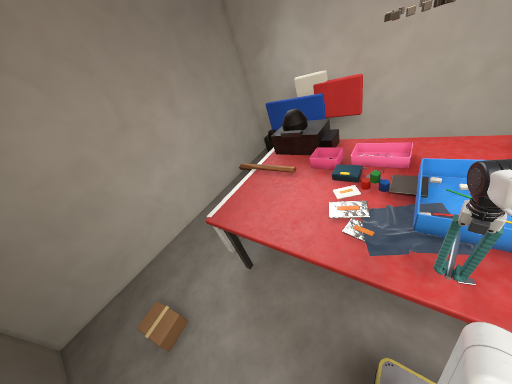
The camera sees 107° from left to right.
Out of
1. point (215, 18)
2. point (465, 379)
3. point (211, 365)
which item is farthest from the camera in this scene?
point (215, 18)

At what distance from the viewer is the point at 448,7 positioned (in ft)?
5.808

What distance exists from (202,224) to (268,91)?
2.485 metres

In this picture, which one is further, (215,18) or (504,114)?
(215,18)

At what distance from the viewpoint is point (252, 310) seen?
163.0 cm

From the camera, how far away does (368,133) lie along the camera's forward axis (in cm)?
283.9

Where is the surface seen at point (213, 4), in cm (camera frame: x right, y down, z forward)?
(-60.3, -265.9, 268.0)

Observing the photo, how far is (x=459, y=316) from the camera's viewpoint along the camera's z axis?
665 millimetres

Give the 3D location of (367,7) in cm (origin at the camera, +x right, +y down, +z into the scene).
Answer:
(120.5, -199.5, 204.3)

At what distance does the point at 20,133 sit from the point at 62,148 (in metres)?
0.249

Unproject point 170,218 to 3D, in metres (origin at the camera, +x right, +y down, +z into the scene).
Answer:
(-1.185, 0.367, 2.621)

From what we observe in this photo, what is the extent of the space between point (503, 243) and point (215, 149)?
2.977m

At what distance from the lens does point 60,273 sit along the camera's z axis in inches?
71.32

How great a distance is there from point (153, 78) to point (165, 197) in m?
1.434

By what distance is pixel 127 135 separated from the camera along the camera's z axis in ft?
6.838

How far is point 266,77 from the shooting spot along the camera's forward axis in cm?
313.9

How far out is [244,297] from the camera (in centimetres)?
173.8

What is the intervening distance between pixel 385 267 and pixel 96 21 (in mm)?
2974

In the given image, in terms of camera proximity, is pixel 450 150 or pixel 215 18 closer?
pixel 450 150

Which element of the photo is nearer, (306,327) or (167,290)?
(306,327)

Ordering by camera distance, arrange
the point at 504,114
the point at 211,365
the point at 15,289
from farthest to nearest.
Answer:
1. the point at 504,114
2. the point at 15,289
3. the point at 211,365

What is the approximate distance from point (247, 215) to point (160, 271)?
1619mm

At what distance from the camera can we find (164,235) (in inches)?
101.82
